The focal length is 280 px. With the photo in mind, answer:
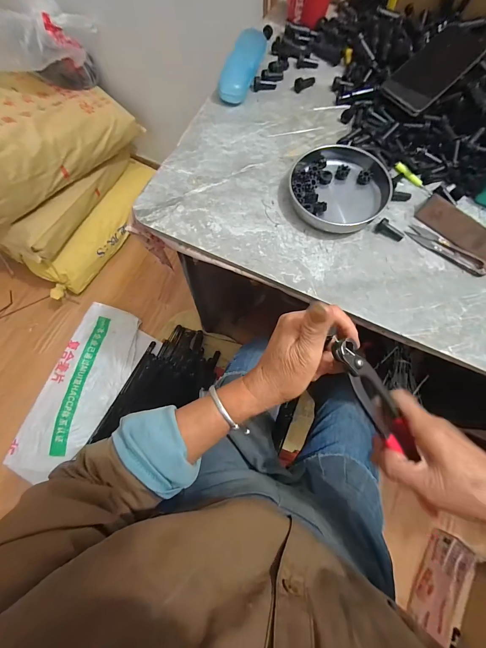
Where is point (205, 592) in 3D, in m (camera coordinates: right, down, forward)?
(-0.025, 0.178, 0.189)

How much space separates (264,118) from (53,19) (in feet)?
2.55

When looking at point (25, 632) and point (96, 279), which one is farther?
point (96, 279)

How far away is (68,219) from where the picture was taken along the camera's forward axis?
0.99 meters

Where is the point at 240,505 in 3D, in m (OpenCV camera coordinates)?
(-0.002, 0.159, 0.249)

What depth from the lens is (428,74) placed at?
65.0 centimetres

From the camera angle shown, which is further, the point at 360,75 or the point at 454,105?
the point at 360,75

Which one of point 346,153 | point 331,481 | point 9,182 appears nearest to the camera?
point 346,153

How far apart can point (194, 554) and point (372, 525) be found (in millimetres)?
384

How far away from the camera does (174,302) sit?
3.990 feet

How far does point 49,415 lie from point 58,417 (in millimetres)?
35

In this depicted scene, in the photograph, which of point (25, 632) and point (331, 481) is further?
point (331, 481)

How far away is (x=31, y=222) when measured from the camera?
2.952ft

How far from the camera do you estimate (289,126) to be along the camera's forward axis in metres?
0.47

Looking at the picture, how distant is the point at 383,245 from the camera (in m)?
0.41

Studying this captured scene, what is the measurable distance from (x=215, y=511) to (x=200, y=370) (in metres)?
0.80

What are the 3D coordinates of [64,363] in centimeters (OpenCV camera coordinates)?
(-69.1, 15.1, 110.0)

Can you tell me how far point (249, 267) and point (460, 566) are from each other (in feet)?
3.63

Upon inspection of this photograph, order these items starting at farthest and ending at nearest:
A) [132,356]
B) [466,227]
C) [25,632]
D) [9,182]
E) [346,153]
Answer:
[132,356] > [9,182] > [346,153] > [466,227] > [25,632]

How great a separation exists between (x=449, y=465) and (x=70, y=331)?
131.5 cm

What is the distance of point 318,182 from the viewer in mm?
428

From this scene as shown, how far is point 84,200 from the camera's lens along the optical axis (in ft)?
3.34

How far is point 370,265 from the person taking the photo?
39.6cm
